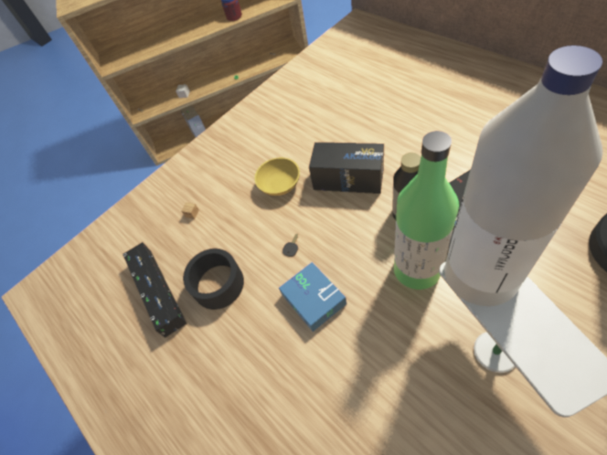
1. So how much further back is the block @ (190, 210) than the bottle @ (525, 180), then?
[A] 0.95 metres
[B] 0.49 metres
B
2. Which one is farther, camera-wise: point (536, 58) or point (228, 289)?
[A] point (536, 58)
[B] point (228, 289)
A
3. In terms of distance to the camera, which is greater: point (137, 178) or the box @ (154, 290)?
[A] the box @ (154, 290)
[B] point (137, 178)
B
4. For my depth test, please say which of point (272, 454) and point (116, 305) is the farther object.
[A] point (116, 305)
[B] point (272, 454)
A
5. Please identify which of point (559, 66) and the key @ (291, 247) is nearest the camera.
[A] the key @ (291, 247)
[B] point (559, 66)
B
